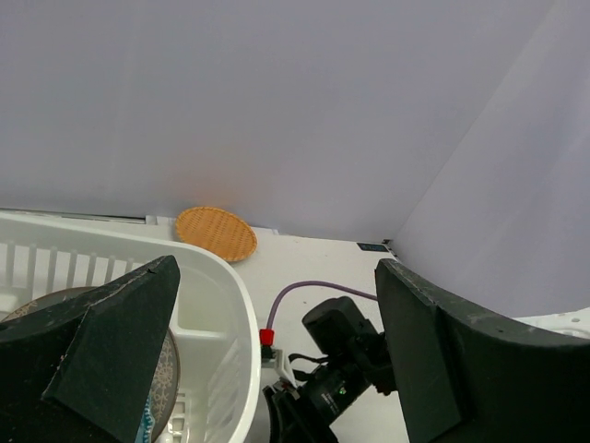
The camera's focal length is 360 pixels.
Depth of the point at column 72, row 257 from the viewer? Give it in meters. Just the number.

0.441

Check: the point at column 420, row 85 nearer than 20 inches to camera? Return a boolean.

False

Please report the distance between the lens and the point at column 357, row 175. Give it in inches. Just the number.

36.3

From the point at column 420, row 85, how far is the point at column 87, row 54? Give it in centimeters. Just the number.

66.5

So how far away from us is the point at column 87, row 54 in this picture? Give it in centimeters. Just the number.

55.6

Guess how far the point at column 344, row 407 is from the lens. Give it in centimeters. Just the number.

43.6

